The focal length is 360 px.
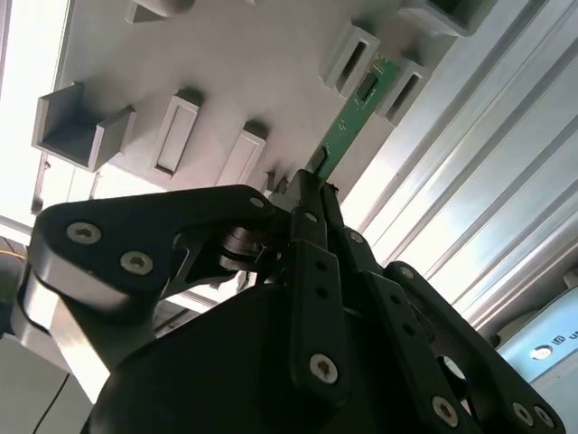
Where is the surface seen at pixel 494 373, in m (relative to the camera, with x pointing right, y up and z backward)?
(0.053, -0.041, -0.091)

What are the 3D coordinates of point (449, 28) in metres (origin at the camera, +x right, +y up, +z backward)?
(0.082, 0.095, -0.181)

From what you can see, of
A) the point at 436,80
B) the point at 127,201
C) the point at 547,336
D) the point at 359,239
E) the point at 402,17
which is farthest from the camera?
the point at 547,336

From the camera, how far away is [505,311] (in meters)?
0.334

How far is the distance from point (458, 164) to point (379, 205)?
2.53 inches

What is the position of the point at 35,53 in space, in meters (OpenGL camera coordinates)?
(-0.165, 0.105, -0.231)

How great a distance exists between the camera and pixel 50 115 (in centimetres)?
21.1

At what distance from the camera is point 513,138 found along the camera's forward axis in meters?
0.251

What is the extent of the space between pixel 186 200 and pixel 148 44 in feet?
0.546

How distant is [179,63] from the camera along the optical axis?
0.739ft

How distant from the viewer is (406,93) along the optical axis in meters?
0.214

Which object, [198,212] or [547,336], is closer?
[198,212]

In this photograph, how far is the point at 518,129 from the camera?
0.247 meters

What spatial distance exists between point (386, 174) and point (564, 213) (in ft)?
0.490

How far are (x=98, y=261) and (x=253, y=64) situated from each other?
186 millimetres

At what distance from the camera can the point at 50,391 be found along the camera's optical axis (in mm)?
1338

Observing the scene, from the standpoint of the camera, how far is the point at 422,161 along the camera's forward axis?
0.262m

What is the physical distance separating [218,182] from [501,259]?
24.6cm

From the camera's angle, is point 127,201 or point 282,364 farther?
point 127,201

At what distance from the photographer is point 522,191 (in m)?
0.271

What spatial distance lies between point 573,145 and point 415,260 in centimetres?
14.1

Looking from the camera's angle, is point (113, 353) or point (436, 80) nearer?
point (113, 353)

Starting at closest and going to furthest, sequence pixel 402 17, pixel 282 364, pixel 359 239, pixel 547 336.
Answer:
pixel 282 364, pixel 359 239, pixel 402 17, pixel 547 336
